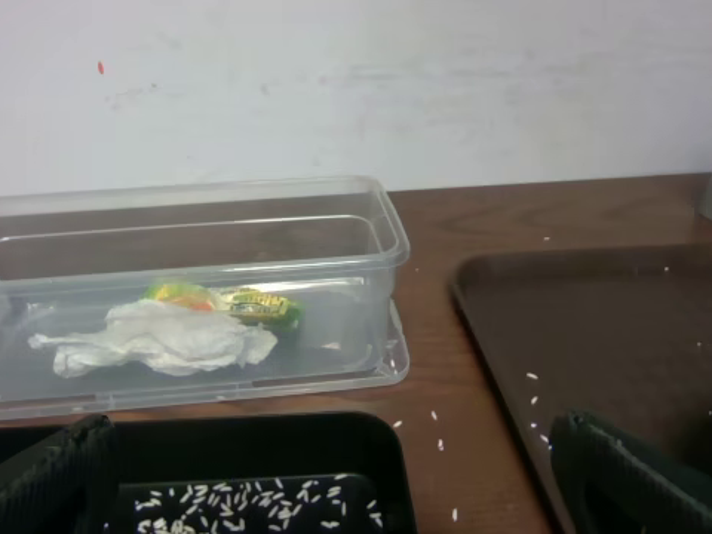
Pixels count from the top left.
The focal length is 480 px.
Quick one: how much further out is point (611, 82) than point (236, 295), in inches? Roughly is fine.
11 inches
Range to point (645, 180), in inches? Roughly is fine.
25 inches
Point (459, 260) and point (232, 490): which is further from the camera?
point (459, 260)
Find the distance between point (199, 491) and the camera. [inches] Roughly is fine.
10 inches
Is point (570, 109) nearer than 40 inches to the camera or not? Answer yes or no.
yes
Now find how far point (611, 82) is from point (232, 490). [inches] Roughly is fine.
23 inches
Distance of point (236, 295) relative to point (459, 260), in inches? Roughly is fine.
10 inches
